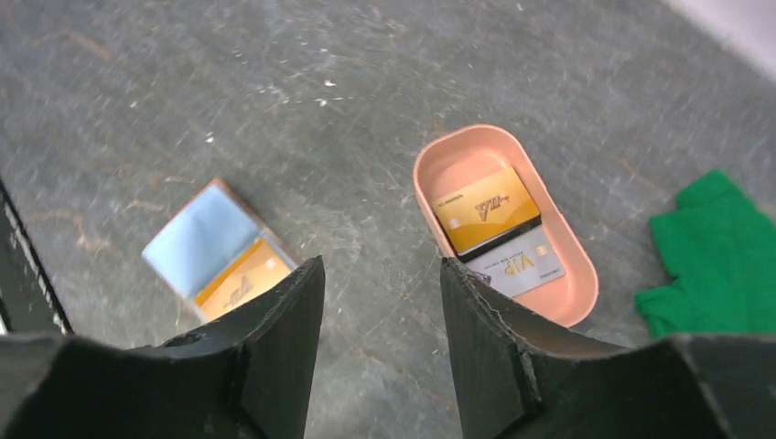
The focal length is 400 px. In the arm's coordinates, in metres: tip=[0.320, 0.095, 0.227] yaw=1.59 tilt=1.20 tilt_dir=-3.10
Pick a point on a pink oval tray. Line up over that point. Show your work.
Pink oval tray: pixel (480, 150)
Where the gripper would land: (399, 313)
Error right in the picture ≈ 0.082 m
Error up in the picture ≈ 0.153 m
Picture right, in the arm's axes = (cos(yaw), sin(yaw)) = (cos(1.59), sin(1.59)) = (-0.019, 1.000)
Picture up, in the arm's axes = (-sin(yaw), cos(yaw)) = (-1.000, -0.019)
Move = error right · picture right + error up · picture up = 0.082 · (-0.019, 1.000) + 0.153 · (-1.000, -0.019) = (-0.155, 0.079) m
New position = tip + move = (0.320, 0.095) + (-0.155, 0.079) = (0.165, 0.174) m
Length of the move = √((-0.155)² + 0.079²) = 0.174 m
Lined up already (within 0.02 m)? 0.174 ≥ 0.02, so no
